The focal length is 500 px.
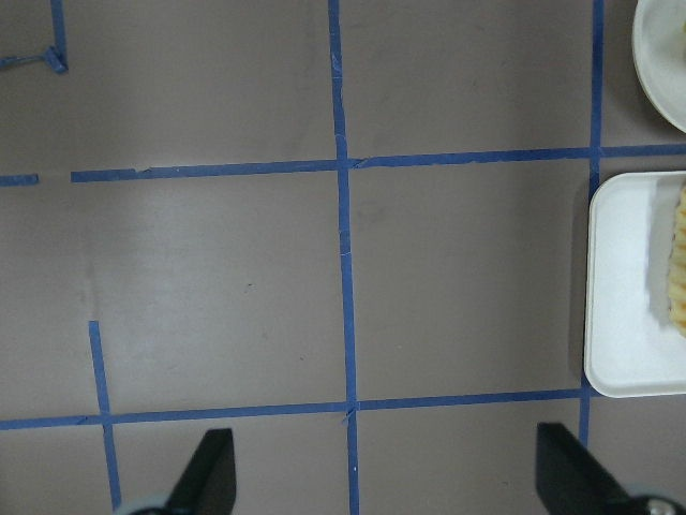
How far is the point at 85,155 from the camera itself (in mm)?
451

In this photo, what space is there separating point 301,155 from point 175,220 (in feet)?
0.438

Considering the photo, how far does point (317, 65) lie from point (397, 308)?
23.8cm

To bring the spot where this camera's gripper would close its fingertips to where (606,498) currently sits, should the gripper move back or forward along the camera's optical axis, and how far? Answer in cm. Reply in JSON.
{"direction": "back", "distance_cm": 5.0}

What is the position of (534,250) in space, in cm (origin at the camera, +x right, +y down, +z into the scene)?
(17.9, -0.4, 48.0)

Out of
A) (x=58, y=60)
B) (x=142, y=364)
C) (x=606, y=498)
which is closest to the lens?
(x=606, y=498)

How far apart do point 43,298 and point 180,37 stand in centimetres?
27.7

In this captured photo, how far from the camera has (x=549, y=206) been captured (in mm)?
474

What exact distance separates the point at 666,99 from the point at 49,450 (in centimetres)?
68.8

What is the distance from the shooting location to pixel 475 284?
1.588ft

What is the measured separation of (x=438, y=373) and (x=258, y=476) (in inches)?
8.42

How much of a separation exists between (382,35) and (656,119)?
0.883ft

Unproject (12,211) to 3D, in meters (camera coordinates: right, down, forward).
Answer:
(-0.312, -0.039, 0.457)

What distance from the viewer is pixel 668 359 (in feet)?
1.645

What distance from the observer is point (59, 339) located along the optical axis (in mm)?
480

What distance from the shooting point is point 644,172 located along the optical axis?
0.471 metres

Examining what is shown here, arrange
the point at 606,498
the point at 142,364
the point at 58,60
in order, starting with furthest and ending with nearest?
the point at 142,364, the point at 58,60, the point at 606,498

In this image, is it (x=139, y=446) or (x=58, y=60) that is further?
(x=139, y=446)

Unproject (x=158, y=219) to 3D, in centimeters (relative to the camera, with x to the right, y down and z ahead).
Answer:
(-17.9, -3.2, 46.3)

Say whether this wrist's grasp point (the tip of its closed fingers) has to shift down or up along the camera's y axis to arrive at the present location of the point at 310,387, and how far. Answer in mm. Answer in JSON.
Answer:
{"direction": "down", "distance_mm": 74}

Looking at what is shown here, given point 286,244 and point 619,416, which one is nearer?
point 286,244

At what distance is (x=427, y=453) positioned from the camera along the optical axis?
0.512 m

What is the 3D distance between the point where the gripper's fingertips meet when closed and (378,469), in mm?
390

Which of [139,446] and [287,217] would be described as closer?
[287,217]

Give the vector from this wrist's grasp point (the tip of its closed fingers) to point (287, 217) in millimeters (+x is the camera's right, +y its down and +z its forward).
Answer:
(-69, -95, 308)

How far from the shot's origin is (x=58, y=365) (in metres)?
0.484

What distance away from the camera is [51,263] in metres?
0.467
